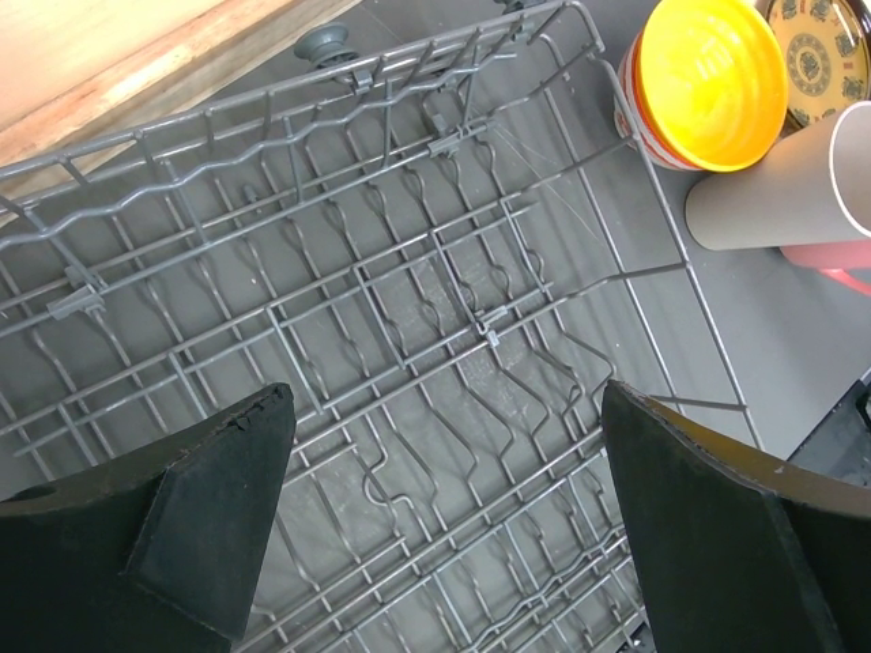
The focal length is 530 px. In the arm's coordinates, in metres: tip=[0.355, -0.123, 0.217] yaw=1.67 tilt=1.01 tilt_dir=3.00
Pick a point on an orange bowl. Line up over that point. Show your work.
Orange bowl: pixel (705, 79)
Where the gripper would land: (343, 386)
Offset right in the picture ≈ 0.252 m
Offset up in the picture ≈ 0.220 m
Picture right, in the arm's axes = (cos(yaw), sin(yaw)) = (cos(1.67), sin(1.67)) = (-0.099, 0.995)
Picture up, in the arm's axes = (-sin(yaw), cos(yaw)) = (-0.995, -0.099)
Move = offset right × picture right + offset up × picture up = 0.252 × (-0.099, 0.995) + 0.220 × (-0.995, -0.099) = (-0.244, 0.229) m
New position = tip + move = (0.355, -0.123) + (-0.244, 0.229) = (0.111, 0.106) m
Distance to move = √((-0.244)² + 0.229²) = 0.335 m
Lined up to begin with (within 0.02 m)? 0.335 ≥ 0.02, so no
